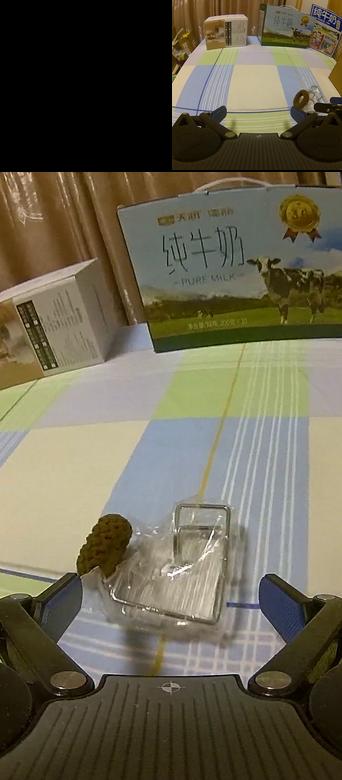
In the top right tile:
The surface at x=280, y=53 lies at roughly 40 cm from the camera.
Along the camera's viewing axis, the surface at x=202, y=79 is 26 cm out.
Of the pair the surface at x=256, y=40 and the surface at x=294, y=87, the one farther out is the surface at x=256, y=40.
The distance between the lens and the surface at x=271, y=98 is 24 cm.
The direct distance between the surface at x=256, y=40 and the surface at x=271, y=98 works out to 35 cm.
Going straight from the surface at x=256, y=80 to the surface at x=279, y=22 covers 29 cm.
Seen from the camera, the surface at x=279, y=22 lies at a depth of 35 cm.
The surface at x=256, y=80 appears at a camera distance of 28 cm.
